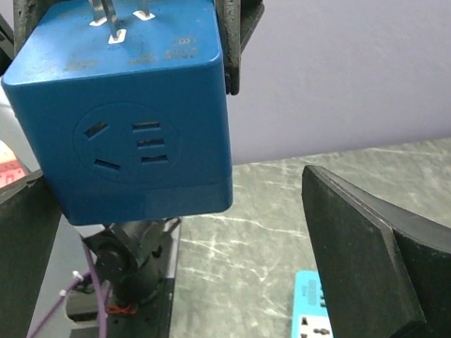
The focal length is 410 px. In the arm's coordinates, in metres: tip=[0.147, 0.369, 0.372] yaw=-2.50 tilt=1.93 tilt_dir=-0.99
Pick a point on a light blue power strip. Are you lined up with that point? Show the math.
Light blue power strip: pixel (308, 289)
Where the gripper would land if lowered straight down: (184, 174)
Offset right in the picture ~ 0.077 m
Offset up in the picture ~ 0.201 m (as if seen from straight overhead; perspective puts the point's pixel below the landing spot)
Picture right, in the arm's axes = (cos(yaw), sin(yaw)) = (cos(-2.50), sin(-2.50)) = (-0.801, -0.598)
Picture up, in the arm's axes = (-sin(yaw), cos(yaw)) = (0.598, -0.801)
Move = offset right * picture right + offset up * picture up = 0.077 * (-0.801, -0.598) + 0.201 * (0.598, -0.801) = (0.059, -0.207) m
New position = tip + move = (0.147, 0.369) + (0.059, -0.207) = (0.206, 0.162) m
Length of the move = sqrt(0.059**2 + (-0.207)**2) = 0.215 m
Lined up (within 0.02 m)? 0.215 >= 0.02, so no
